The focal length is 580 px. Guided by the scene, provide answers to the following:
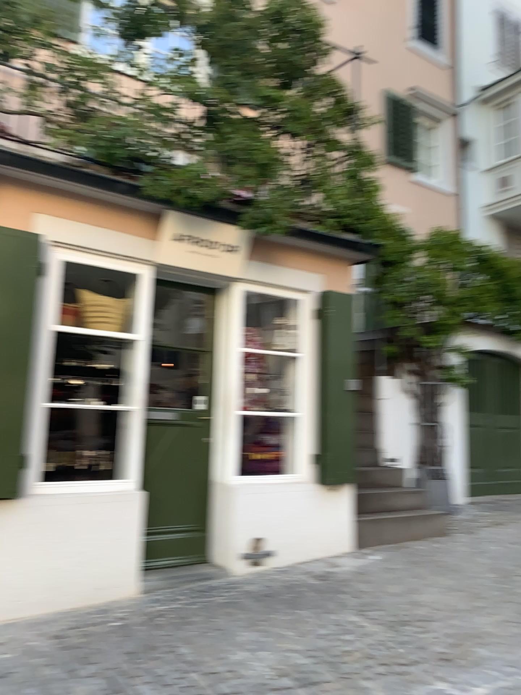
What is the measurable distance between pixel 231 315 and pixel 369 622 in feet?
8.04

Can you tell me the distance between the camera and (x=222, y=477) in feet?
14.9

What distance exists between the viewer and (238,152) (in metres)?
4.42

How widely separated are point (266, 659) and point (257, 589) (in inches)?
38.4

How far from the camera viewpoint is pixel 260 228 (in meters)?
4.52

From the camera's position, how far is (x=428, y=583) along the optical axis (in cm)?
425

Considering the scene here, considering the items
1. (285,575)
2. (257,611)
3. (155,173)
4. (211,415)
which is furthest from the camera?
(211,415)

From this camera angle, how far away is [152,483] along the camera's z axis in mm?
4500

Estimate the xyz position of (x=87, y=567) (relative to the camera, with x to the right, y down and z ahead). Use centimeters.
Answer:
(-113, 149, 380)

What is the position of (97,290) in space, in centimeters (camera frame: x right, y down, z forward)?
(-118, -36, 421)

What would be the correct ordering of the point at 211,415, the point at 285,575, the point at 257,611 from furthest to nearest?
the point at 211,415, the point at 285,575, the point at 257,611

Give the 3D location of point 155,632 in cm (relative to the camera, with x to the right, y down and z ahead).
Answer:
(-60, 168, 331)

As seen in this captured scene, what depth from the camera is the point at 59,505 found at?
3.77 m

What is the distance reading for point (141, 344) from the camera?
4277 mm

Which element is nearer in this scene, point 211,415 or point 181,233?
point 181,233

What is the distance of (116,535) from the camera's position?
3.96 metres

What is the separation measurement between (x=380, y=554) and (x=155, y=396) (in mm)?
2337

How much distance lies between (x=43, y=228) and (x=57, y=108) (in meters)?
0.84

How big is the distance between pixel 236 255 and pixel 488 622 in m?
3.12

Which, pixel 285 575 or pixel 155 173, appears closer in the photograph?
pixel 155 173

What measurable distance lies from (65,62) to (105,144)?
2.36 ft

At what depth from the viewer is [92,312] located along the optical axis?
4145 mm

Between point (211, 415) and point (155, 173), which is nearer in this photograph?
point (155, 173)
